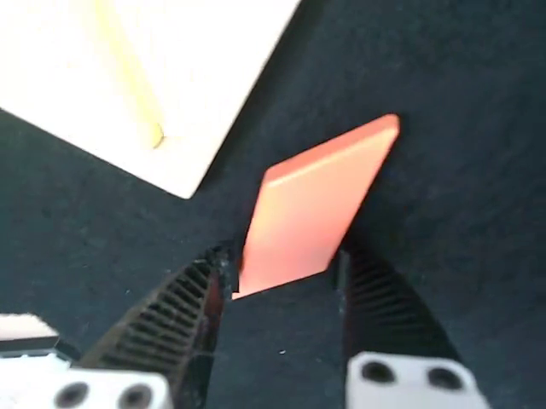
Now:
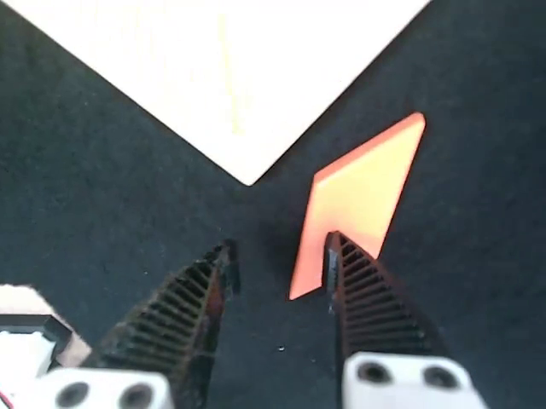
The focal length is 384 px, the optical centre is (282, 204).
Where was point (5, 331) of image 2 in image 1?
[24, 355]
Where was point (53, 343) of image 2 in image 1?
[67, 362]
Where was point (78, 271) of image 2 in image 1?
[68, 295]
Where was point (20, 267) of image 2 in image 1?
[19, 296]
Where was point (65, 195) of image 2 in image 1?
[32, 226]
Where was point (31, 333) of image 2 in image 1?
[46, 355]
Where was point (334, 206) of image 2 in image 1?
[291, 204]
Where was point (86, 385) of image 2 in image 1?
on the gripper
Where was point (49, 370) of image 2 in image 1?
hidden
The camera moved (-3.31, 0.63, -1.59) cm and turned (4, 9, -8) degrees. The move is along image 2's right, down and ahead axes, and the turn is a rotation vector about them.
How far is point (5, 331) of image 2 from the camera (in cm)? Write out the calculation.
Same point in image 1: (24, 355)
Lens distortion: small
Without the rotation = (24, 355) rotated by (-4, -9, 8) degrees = (-110, 362)
Parallax in x = -110 - 5 = -115 px
Pixels from centre = -110 - 282 = -392 px
Depth = (focal length × move right - pixels from centre × move ahead) / parallax = (384 × (-3.31) - (-392) × (-1.59)) / (-115) = (-1271.04 - 623.28) / (-115) = -1894.32 / (-115) = 16.5 cm
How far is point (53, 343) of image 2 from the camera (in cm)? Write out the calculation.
Same point in image 1: (67, 362)
Lens distortion: small
Without the rotation = (67, 362) rotated by (-4, -9, 8) degrees = (-56, 374)
Parallax in x = -56 - 53 = -109 px
Pixels from centre = -56 - 282 = -338 px
Depth = (focal length × move right - pixels from centre × move ahead) / parallax = (384 × (-3.31) - (-338) × (-1.59)) / (-109) = (-1271.04 - 537.42) / (-109) = -1808.46 / (-109) = 16.6 cm
